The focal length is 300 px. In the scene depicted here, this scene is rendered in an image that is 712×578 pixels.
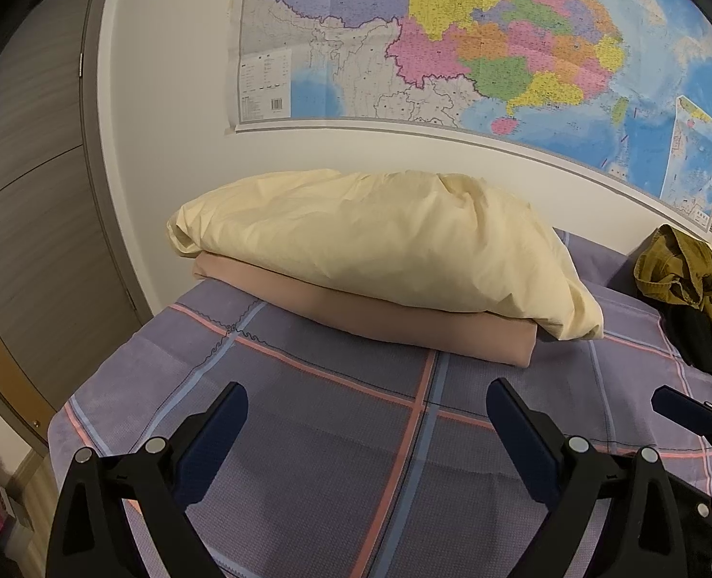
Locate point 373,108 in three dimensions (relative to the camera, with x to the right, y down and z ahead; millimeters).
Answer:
(25, -284, 407)

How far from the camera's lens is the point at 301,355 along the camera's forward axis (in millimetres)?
230

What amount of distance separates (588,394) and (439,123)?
395 millimetres

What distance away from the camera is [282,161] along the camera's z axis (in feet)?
1.734

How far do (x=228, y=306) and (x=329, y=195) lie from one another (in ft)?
0.618

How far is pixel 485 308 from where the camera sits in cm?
20.9

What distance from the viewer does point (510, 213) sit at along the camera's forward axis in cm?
24.0

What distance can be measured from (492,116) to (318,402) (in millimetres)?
417

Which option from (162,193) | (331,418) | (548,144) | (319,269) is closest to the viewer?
(331,418)

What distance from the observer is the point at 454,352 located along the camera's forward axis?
0.757 ft

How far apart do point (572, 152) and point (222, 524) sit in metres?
0.541

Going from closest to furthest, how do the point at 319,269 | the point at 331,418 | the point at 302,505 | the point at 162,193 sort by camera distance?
the point at 302,505, the point at 331,418, the point at 319,269, the point at 162,193

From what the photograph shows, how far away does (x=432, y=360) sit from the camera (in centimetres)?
23.0

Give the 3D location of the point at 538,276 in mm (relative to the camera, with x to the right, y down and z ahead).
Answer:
(144, -12, 205)

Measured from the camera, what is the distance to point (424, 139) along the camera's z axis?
0.402 m

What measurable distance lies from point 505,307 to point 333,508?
18.0 centimetres

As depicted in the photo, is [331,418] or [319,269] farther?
[319,269]

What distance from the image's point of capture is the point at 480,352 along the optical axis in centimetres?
22.1

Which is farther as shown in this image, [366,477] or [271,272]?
[271,272]

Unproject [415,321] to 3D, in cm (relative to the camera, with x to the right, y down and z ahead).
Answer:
(4.7, 2.5, 22.9)

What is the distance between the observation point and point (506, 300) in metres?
0.200

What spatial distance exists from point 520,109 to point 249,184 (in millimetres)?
388

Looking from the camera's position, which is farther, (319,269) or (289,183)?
(289,183)
